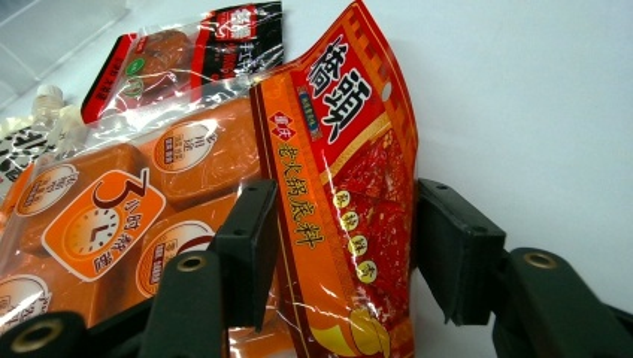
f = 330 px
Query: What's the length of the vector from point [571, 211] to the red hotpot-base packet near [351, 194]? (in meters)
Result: 0.09
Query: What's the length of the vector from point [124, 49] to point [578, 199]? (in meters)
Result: 0.33
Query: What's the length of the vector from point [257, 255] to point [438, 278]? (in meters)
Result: 0.05
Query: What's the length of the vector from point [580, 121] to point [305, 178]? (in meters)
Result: 0.13
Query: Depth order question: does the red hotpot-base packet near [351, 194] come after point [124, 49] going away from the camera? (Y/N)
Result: N
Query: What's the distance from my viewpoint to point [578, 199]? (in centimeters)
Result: 13
